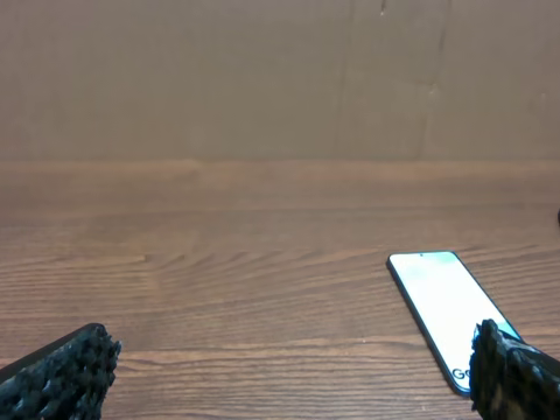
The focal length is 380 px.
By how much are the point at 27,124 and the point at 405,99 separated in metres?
0.581

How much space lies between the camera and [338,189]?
1.752 ft

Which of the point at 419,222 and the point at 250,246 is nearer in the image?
the point at 250,246

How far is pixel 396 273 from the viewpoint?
0.370 metres

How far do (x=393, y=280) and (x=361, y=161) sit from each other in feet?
0.967

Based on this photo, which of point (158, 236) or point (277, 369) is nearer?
point (277, 369)

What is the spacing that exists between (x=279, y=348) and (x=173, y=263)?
150 millimetres

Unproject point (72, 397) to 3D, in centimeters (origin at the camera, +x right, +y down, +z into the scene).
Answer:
(-4.5, 4.1, 8.4)

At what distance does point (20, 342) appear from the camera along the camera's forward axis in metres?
0.302

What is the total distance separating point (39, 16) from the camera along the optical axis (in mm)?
515

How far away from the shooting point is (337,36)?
0.545 m

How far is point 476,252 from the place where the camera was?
1.345 feet

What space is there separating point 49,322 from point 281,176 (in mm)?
346

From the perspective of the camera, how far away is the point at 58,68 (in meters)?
0.547

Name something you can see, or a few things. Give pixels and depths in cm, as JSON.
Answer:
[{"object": "brown wall", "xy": [273, 70], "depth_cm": 56.4}]

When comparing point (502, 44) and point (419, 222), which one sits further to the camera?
point (502, 44)

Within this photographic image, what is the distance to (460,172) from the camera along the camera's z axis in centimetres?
59.5

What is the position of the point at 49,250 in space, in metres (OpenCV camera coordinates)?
(-0.240, 0.042, 0.404)
